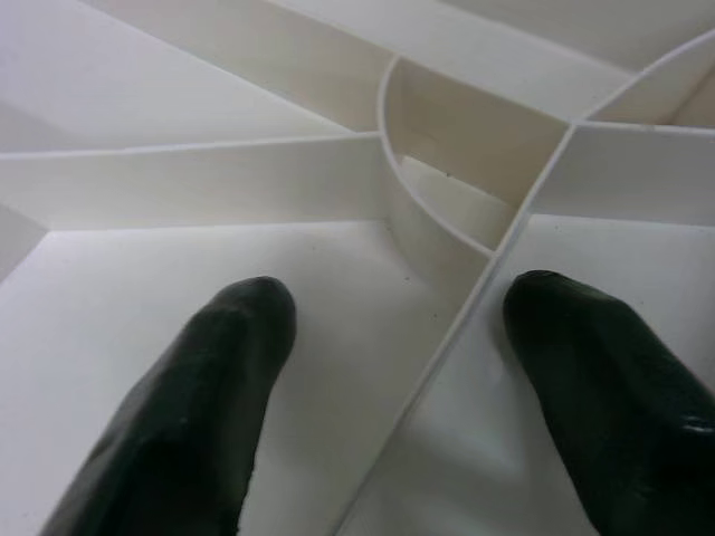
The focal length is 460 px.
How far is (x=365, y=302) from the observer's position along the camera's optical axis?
11.3cm

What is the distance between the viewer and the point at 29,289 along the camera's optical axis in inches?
5.29

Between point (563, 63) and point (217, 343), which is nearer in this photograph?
point (217, 343)

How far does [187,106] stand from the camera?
0.167 meters

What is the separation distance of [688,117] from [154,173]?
13.4cm

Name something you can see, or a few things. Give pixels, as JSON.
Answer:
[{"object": "thin rib", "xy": [446, 336]}]

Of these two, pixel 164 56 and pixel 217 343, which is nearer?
pixel 217 343

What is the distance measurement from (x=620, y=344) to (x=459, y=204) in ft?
0.205

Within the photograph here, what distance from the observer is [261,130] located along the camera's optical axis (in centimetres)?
15.0

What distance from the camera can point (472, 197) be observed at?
0.400 feet

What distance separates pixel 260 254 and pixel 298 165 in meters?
0.030

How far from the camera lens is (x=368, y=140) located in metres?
0.093

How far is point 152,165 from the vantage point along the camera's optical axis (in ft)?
0.377

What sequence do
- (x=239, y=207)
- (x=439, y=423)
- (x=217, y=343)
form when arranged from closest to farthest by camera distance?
(x=217, y=343), (x=439, y=423), (x=239, y=207)

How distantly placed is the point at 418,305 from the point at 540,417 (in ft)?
0.119

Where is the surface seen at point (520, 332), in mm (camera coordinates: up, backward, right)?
(-14, -92, 32)

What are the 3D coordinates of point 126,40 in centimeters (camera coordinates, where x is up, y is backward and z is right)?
(8.7, -17.5, -9.0)

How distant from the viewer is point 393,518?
87mm
